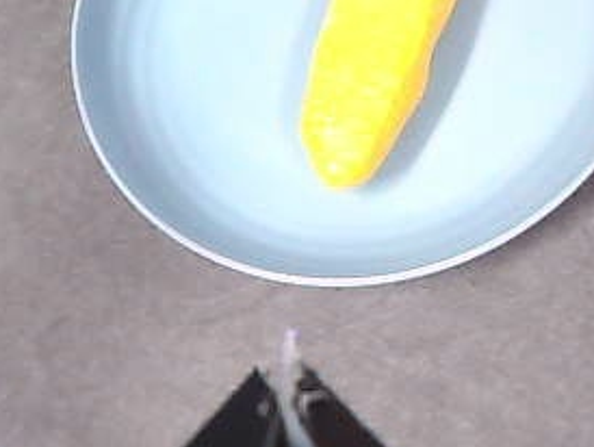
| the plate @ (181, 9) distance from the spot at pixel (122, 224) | 0.085 m |
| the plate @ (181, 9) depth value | 0.364 m |
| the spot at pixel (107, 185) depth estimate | 0.351 m |
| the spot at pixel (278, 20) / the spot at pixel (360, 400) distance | 0.141 m |
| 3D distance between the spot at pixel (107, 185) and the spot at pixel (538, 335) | 0.158 m |
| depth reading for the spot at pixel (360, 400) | 0.306 m |
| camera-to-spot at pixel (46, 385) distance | 0.329 m |
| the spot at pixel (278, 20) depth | 0.356 m |
